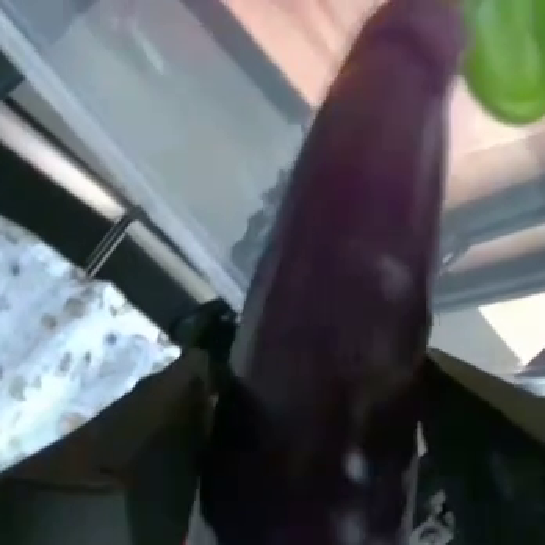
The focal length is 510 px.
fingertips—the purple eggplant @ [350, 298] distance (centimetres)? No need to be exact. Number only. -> 3
